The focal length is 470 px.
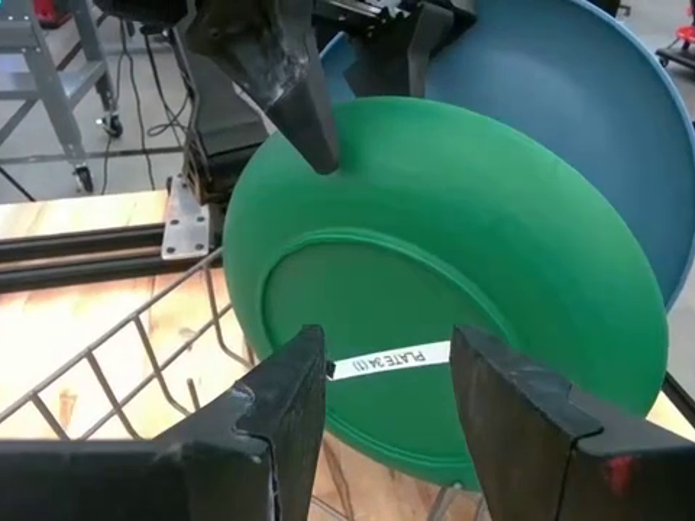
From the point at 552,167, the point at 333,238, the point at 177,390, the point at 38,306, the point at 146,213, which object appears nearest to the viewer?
the point at 552,167

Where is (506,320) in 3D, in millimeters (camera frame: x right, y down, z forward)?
(58, 22, 170)

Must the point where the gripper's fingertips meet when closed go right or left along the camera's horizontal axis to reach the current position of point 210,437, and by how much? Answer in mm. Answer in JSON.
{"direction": "left", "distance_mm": 28}

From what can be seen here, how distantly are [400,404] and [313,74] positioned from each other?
0.155 metres

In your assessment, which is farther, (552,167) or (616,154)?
(616,154)

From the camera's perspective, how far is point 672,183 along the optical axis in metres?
0.225

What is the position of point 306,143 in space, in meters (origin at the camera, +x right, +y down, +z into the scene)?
(-0.016, -0.044, 0.180)

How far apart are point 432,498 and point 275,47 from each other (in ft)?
1.016

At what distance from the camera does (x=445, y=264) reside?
0.173 m

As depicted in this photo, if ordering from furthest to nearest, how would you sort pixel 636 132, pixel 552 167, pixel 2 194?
pixel 2 194 → pixel 636 132 → pixel 552 167

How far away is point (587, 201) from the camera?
0.155 meters

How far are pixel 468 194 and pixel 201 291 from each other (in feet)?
1.309

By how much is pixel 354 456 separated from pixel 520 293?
0.805 feet

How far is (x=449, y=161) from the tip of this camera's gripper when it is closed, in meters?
0.083

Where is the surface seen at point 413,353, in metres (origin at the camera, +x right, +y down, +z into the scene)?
(0.029, 0.041, 0.206)

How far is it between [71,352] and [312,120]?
1.260 ft

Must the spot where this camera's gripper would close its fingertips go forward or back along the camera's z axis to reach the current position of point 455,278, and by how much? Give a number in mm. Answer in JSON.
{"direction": "forward", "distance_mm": 62}

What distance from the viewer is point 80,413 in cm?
38.9

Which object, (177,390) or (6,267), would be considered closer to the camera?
(177,390)

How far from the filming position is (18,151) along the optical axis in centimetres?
240.9

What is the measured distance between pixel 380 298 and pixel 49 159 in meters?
2.643

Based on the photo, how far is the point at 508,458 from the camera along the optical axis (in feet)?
0.253

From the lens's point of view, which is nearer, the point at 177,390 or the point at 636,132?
the point at 636,132

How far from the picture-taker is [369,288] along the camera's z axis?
0.654 feet

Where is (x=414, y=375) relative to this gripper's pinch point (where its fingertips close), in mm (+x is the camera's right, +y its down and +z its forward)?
(19, 32, 104)

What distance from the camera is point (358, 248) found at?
7.54 inches

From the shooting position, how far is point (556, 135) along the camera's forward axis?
0.247 meters
